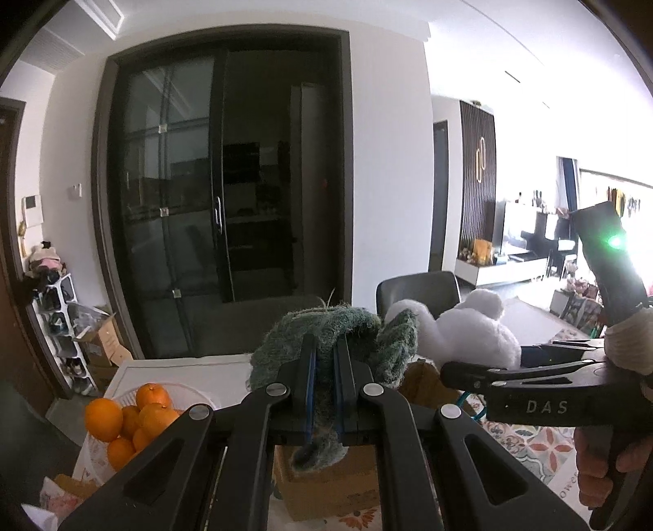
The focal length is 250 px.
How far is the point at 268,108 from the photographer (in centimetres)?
128.7

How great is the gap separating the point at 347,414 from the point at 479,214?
129.21 inches

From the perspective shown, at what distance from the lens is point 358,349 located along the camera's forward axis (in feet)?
0.407

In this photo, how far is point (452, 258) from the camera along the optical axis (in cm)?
280.4

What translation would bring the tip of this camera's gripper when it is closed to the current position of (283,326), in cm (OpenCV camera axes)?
(-2.2, -0.8, 0.3)

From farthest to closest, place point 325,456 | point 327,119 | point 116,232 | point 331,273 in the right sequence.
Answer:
point 331,273
point 327,119
point 116,232
point 325,456

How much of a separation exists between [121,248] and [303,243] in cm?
121.0

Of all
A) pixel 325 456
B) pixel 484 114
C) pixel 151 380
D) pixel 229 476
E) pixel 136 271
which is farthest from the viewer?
pixel 484 114

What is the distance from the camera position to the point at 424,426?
6.6 centimetres

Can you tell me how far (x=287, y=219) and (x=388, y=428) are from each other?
158.3cm

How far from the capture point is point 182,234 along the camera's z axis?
1.282m

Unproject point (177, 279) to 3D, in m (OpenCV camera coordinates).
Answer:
(-0.893, 0.010, 1.354)

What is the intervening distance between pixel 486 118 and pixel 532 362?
3.466m

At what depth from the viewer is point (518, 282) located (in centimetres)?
267.5

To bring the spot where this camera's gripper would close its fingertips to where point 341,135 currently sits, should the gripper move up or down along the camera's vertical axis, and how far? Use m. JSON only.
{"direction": "up", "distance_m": 0.860}

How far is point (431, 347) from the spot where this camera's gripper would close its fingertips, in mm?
75

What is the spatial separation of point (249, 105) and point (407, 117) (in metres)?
0.992

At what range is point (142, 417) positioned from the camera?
247mm

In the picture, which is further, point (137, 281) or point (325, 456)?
point (137, 281)

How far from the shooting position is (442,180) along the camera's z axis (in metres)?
2.747

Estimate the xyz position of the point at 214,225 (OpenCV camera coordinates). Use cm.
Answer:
(-62.4, -30.0, 131.5)

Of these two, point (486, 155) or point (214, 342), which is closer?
point (214, 342)

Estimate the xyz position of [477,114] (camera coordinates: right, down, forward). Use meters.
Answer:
(1.874, -1.990, 2.147)

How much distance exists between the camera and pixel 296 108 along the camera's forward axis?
1.337m

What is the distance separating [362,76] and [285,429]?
5.444ft

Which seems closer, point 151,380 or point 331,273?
point 151,380

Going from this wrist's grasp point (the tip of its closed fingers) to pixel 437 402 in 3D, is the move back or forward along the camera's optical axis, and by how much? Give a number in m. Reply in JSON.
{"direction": "forward", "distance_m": 0.176}
